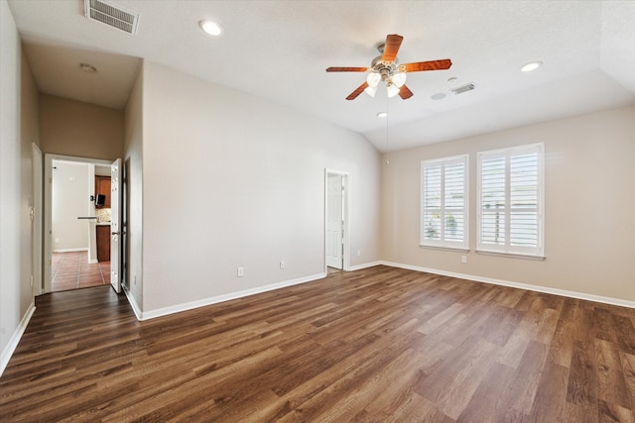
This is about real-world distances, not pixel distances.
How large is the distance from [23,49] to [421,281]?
6433 mm

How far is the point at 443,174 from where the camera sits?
5.54m

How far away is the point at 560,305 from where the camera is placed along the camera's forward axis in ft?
12.2

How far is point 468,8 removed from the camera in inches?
89.0

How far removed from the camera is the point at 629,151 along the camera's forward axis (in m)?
3.69

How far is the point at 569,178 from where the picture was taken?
413 cm

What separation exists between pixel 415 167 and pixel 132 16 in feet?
17.8

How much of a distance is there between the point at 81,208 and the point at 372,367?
10341 mm

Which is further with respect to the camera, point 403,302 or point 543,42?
point 403,302

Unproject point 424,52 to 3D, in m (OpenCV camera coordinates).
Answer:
(1.20, -1.79, 2.92)

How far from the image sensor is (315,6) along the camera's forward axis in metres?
2.27

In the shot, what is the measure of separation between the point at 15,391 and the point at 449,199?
248 inches

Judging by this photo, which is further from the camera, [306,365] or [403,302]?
[403,302]

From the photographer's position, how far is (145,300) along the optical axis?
3.10 metres

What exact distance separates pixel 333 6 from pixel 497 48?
6.20 feet

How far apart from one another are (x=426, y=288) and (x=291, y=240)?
249cm

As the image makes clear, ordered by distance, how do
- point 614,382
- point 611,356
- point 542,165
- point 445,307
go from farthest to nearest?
1. point 542,165
2. point 445,307
3. point 611,356
4. point 614,382

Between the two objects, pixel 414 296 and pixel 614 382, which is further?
pixel 414 296

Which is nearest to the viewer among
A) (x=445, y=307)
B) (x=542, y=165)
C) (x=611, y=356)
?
(x=611, y=356)

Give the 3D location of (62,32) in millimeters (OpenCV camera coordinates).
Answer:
(-2578, -1812, 2615)

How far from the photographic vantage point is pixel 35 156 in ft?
11.4

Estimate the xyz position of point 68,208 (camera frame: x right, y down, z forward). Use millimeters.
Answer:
(-7956, -95, 8297)

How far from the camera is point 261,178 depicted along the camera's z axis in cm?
418
